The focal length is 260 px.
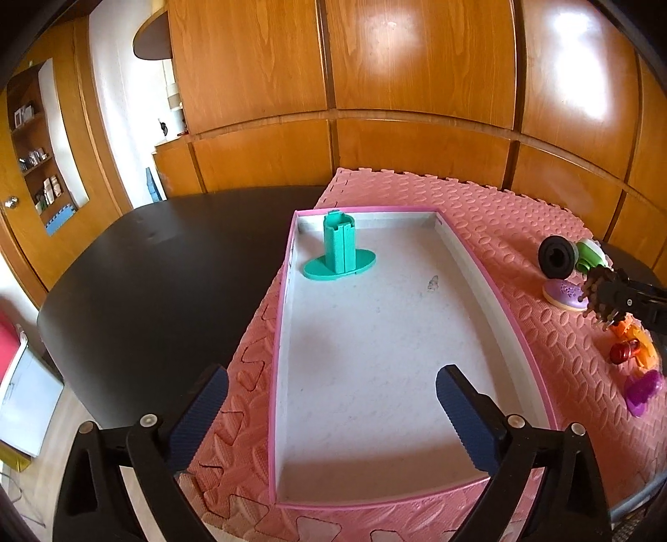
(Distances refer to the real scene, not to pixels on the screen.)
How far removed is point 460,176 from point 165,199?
2.827ft

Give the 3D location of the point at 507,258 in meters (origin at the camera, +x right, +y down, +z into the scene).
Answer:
(0.228, -0.043, 0.273)

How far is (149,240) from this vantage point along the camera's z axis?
44.9 cm

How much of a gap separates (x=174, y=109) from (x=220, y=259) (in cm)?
64.1

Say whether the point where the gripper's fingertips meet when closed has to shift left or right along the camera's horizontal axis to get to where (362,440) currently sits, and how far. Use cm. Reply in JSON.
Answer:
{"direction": "right", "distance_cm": 2.0}

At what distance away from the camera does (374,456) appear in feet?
0.46

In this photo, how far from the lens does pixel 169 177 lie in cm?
61.5

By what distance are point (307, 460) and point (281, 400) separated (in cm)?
4.5

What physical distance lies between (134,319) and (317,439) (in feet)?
0.98

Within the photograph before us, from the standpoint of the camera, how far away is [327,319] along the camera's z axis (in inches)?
8.71

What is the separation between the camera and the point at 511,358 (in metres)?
0.17

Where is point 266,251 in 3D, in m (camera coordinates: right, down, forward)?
(-0.088, -0.054, 0.337)

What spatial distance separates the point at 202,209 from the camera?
50.8 cm

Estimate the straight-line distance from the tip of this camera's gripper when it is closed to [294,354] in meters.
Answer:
0.07

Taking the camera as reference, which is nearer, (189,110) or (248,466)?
(248,466)

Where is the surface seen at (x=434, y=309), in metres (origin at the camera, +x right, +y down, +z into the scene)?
(0.094, 0.017, 0.221)

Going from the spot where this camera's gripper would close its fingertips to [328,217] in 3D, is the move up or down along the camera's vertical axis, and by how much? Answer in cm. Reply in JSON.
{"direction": "up", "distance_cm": 10.4}

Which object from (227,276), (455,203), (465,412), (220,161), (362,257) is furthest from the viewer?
(220,161)

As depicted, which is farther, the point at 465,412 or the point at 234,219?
the point at 234,219

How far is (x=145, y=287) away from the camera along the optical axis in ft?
1.07

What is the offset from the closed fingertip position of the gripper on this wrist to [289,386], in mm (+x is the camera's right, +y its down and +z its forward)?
(-31, 35, 48)

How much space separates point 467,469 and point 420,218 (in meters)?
0.28

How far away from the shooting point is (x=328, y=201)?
0.39 m

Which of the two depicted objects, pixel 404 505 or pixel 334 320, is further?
pixel 334 320

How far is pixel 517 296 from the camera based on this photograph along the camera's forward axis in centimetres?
23.0

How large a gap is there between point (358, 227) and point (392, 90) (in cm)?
30.8

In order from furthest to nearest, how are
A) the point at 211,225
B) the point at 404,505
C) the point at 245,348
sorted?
1. the point at 211,225
2. the point at 245,348
3. the point at 404,505
